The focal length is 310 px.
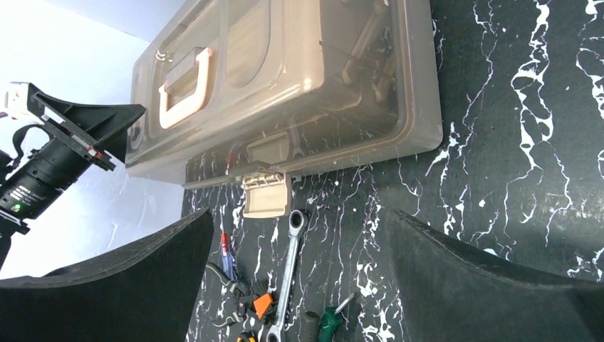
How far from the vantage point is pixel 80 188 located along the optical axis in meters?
0.67

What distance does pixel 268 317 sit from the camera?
50.8 centimetres

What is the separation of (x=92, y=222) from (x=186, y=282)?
0.72 meters

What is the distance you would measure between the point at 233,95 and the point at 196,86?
0.08 metres

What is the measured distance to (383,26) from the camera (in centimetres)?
25.3

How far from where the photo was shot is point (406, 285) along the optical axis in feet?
0.40

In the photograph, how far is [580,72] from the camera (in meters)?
0.26

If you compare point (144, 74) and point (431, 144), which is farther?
point (144, 74)

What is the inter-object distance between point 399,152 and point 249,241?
35.5cm

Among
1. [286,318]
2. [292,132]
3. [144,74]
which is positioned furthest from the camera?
[286,318]

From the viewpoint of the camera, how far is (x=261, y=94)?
232 mm

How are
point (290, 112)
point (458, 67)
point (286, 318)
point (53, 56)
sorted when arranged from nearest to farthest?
1. point (290, 112)
2. point (458, 67)
3. point (286, 318)
4. point (53, 56)

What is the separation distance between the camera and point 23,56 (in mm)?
585

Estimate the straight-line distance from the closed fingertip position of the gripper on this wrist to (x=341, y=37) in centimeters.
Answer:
13.9

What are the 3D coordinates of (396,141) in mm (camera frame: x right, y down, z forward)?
(79, -28, 261)

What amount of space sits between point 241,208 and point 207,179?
156mm

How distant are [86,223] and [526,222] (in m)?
0.79

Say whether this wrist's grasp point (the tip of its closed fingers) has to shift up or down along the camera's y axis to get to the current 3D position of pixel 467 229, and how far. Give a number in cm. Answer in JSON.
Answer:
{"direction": "down", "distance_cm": 3.8}

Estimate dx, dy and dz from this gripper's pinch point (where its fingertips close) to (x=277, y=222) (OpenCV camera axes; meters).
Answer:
(-0.041, 0.063, 0.375)

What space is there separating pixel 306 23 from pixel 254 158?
7.14 inches

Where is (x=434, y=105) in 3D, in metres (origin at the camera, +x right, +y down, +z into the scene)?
(0.134, -0.070, 0.312)

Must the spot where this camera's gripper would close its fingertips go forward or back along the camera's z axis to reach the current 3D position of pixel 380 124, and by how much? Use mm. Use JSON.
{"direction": "forward", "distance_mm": 105}

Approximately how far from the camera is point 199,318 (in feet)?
2.23

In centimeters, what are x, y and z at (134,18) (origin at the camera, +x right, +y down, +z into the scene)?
(-34.2, -31.7, 62.3)

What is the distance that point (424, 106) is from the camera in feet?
0.92

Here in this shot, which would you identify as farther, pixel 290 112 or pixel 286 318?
pixel 286 318

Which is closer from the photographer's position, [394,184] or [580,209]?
[580,209]
